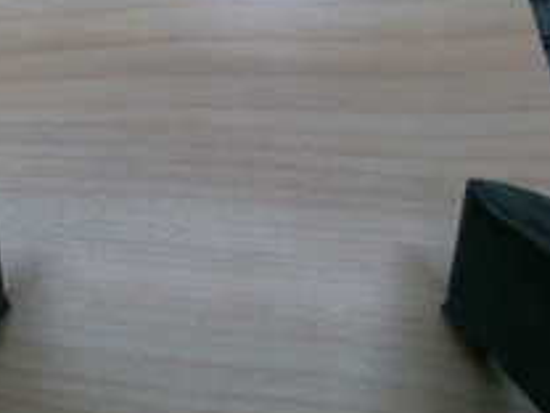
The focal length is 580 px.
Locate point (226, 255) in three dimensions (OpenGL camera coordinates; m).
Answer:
(-0.009, -0.009, -0.107)

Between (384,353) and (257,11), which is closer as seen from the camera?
(384,353)

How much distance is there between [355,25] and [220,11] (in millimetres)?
31

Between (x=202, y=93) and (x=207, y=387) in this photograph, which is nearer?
(x=207, y=387)

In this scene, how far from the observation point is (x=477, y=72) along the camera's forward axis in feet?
0.442

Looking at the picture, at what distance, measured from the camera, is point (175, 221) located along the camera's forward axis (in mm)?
109

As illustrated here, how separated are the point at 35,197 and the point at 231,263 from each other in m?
0.040

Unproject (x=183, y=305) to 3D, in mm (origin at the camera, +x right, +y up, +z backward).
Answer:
(-16, -18, -102)

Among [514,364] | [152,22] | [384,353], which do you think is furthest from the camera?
[152,22]

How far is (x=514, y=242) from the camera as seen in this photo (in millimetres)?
81

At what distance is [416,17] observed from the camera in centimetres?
14.0

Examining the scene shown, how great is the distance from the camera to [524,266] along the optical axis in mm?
79

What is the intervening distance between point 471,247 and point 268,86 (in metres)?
0.057

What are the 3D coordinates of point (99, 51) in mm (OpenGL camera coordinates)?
(-40, 35, -123)

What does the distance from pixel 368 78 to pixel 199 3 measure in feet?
0.141

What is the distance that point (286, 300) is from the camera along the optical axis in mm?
105

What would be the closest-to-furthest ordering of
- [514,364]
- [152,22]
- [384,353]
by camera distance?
[514,364] → [384,353] → [152,22]

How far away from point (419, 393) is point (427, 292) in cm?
1.8

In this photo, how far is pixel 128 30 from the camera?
12.7 cm

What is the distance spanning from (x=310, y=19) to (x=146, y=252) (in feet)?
0.224

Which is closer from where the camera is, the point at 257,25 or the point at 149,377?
the point at 149,377

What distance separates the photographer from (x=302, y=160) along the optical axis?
11.9 cm

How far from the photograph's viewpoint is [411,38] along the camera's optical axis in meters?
0.137
